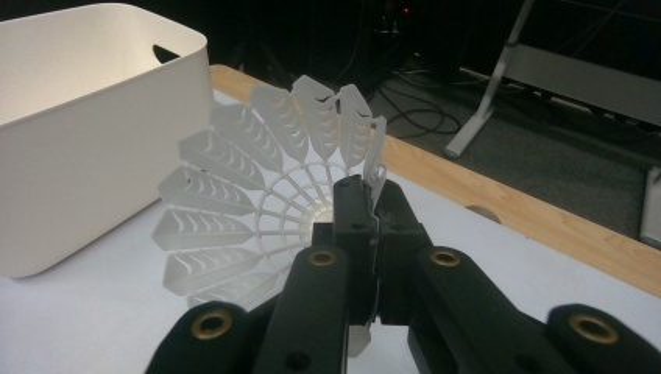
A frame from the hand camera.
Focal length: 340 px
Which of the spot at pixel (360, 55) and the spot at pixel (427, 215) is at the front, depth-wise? The spot at pixel (427, 215)
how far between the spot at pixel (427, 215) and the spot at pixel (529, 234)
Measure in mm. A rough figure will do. 129 millimetres
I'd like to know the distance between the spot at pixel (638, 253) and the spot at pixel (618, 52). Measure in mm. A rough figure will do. 1472 millimetres
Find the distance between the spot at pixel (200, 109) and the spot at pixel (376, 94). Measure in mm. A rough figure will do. 1579 millimetres
